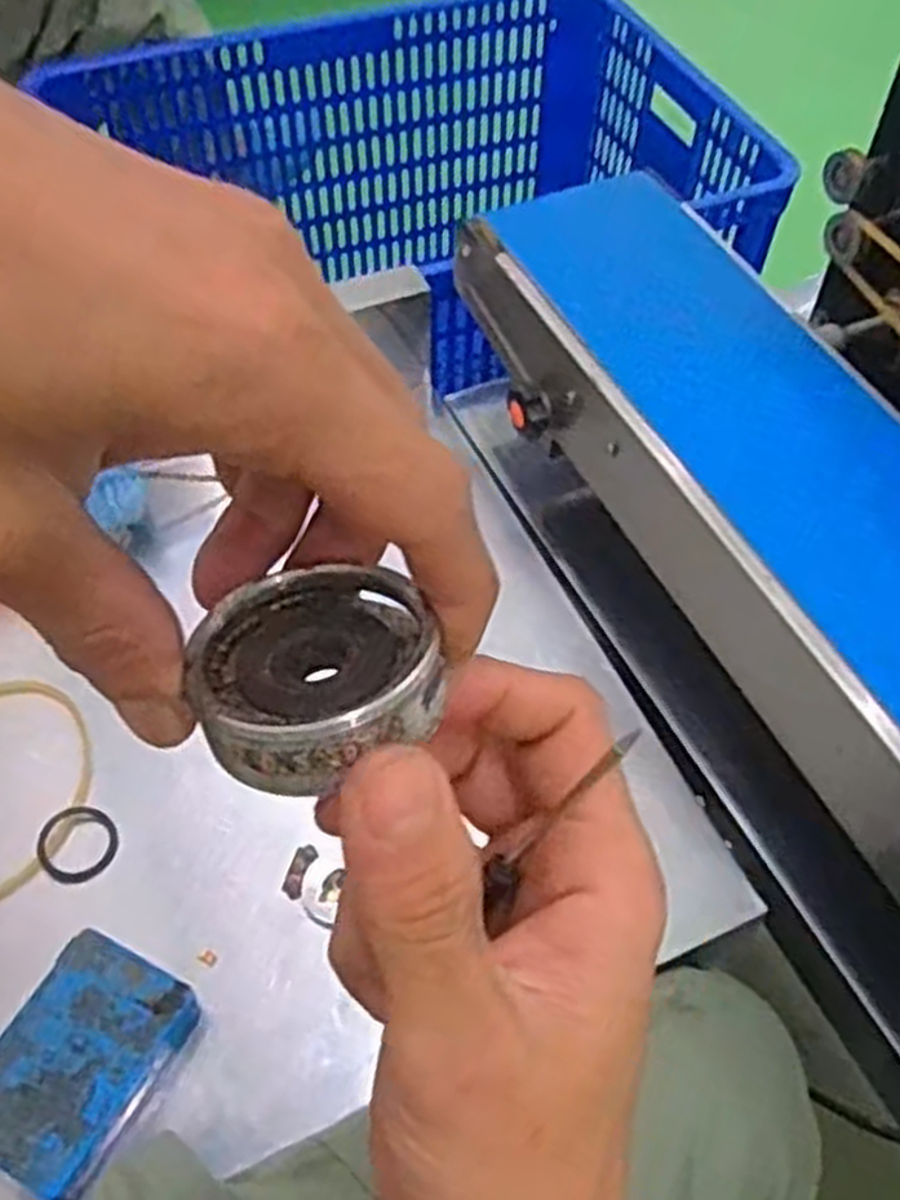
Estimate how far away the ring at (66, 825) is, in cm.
58.0
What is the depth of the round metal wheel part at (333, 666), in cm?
19.7
